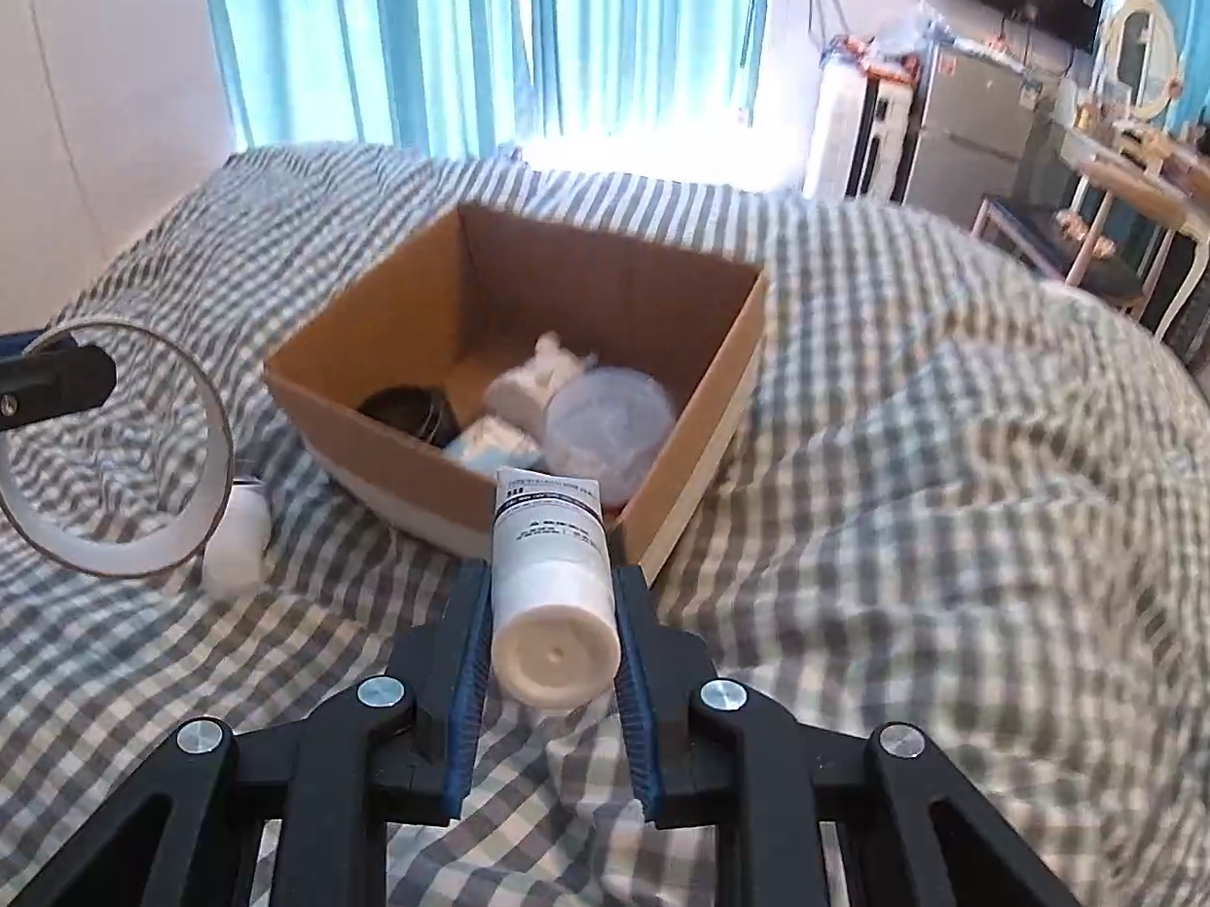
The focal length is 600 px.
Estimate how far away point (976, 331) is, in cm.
33.5
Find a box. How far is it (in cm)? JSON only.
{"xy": [706, 315], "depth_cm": 35.2}
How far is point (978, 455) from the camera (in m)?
0.250
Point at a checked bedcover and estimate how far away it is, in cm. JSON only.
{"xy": [940, 502], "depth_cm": 24.0}
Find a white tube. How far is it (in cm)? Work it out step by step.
Pixel: (551, 579)
Opposite edges: (490, 592), (613, 589)
Size in pixels = sqrt((613 - 490)^2 + (592 - 589)^2) = 123 px
Real size ≈ 2.2 cm
Depth = focal length * real size / size in pixels = 600 * 2.2 / 123 = 10.7 cm
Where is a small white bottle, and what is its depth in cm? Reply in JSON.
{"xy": [237, 531], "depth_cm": 31.5}
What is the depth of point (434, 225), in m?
0.383
